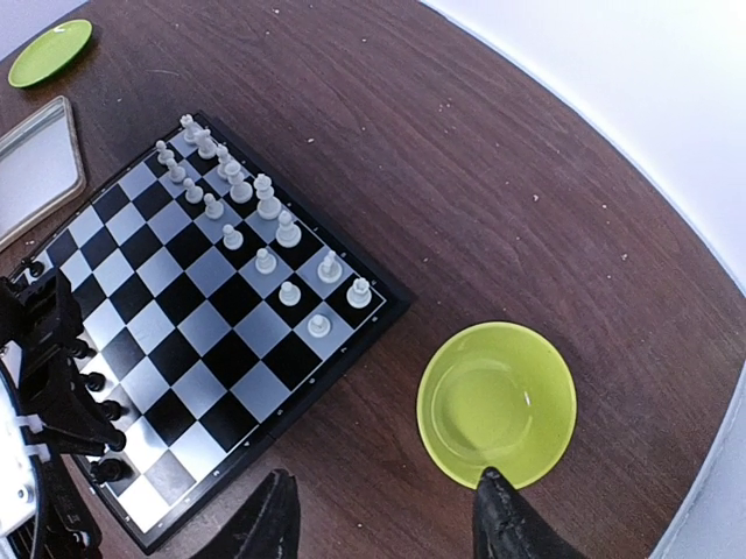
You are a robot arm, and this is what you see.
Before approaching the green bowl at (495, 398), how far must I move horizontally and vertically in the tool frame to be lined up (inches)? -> Move the gripper 3.3 in to the right and 4.3 in down.
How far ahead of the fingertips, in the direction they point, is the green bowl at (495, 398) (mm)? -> The green bowl at (495, 398): 157 mm.
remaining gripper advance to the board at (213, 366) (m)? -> 0.151 m in the pointing direction.
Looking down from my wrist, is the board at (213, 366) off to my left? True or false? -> true
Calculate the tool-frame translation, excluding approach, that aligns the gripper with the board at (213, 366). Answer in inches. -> The in-plane displacement from the gripper axis to the board at (213, 366) amounts to 4.7 in to the left and 3.0 in down.
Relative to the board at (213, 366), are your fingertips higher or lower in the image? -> In the image, the fingertips appear lower than the board at (213, 366).
